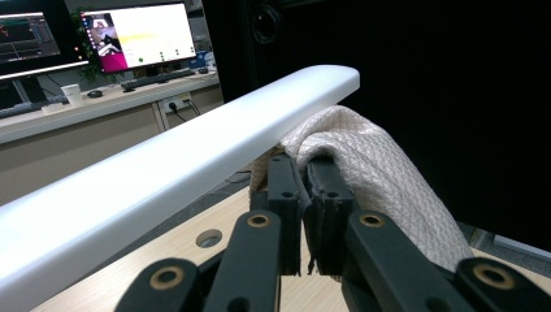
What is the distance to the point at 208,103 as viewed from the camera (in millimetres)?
1745

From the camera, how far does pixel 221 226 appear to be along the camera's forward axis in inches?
21.39

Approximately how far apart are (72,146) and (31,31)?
0.672m

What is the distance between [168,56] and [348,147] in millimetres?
2004

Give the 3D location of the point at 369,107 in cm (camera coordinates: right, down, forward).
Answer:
(38.8, -20.3, 116.0)

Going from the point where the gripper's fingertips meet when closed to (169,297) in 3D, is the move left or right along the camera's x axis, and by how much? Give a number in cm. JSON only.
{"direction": "left", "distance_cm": 2.9}

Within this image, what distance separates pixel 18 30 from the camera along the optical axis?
1427 mm

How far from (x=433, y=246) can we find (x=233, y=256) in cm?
7.3

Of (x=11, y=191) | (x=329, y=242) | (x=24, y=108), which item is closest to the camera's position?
(x=329, y=242)

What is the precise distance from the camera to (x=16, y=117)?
1.304 metres

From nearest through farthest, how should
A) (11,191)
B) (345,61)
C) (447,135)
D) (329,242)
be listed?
(329,242)
(447,135)
(345,61)
(11,191)

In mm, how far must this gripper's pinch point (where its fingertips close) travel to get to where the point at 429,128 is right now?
1086

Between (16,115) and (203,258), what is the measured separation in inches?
58.36

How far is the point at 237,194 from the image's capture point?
64.1cm

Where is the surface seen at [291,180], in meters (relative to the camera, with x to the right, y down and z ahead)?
(0.005, 0.007, 0.088)

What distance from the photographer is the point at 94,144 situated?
1.417 meters

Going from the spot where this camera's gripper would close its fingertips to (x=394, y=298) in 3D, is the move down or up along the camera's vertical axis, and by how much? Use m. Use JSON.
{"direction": "down", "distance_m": 0.017}

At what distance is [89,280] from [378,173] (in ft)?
1.776

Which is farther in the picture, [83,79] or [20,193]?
[83,79]

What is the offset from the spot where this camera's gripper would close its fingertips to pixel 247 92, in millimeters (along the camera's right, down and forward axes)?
(-163, -357, 1442)

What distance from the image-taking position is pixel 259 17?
1.309m

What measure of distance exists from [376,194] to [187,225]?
1.714ft

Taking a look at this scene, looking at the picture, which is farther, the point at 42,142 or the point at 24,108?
the point at 24,108

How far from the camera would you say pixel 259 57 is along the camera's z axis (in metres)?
1.432

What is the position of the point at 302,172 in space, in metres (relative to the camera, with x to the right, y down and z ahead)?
(0.010, 0.006, 0.106)

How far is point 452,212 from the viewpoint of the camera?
1.121 meters

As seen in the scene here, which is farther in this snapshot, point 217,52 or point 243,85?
point 243,85
